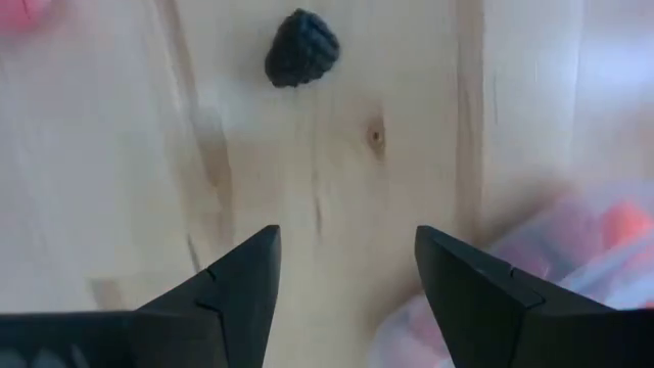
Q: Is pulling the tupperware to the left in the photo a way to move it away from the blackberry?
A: No.
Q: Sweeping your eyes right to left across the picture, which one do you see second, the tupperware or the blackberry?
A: The blackberry.
